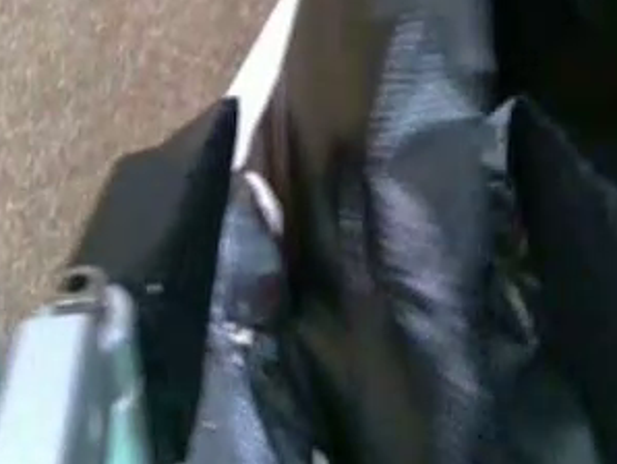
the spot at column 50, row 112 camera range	33 centimetres
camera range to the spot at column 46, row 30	34 centimetres
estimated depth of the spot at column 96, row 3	35 centimetres
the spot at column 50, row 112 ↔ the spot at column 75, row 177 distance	3 centimetres
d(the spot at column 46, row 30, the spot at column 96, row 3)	3 centimetres
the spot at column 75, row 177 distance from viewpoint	34 centimetres
